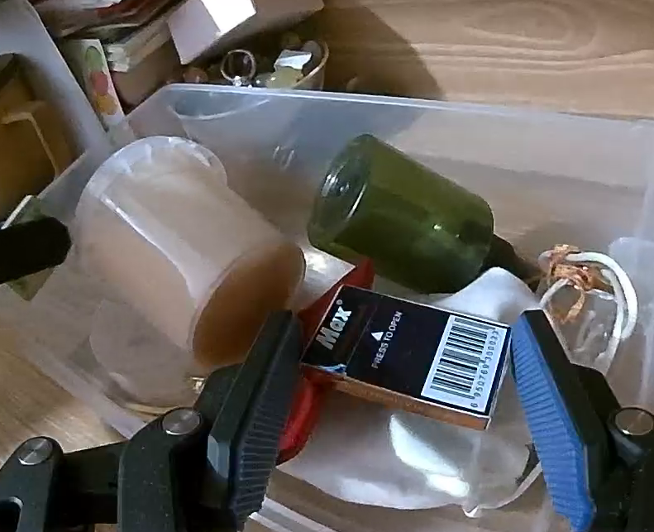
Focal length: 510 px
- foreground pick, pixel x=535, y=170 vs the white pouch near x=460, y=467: white pouch near x=460, y=467
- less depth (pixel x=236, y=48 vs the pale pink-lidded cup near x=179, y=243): pale pink-lidded cup near x=179, y=243
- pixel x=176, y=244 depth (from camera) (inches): 6.1
